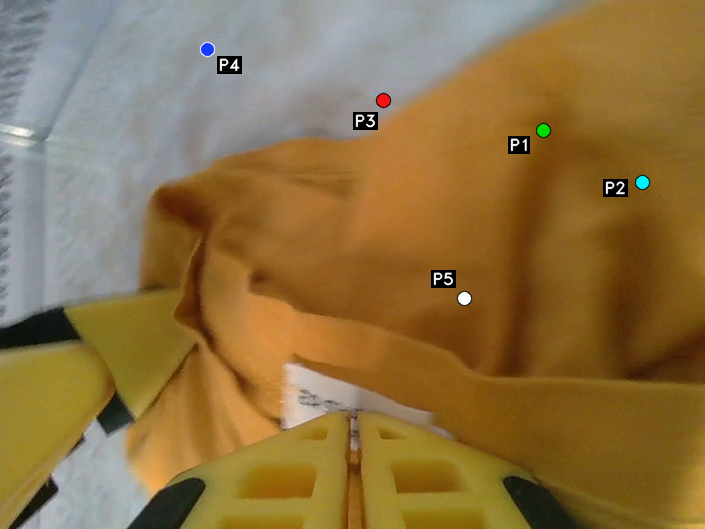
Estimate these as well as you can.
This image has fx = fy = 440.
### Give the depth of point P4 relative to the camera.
Somewhere near 277 mm.

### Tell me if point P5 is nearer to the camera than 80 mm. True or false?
False.

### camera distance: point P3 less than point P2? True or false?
False.

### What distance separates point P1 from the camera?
Estimated at 107 mm.

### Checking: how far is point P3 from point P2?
About 100 mm apart.

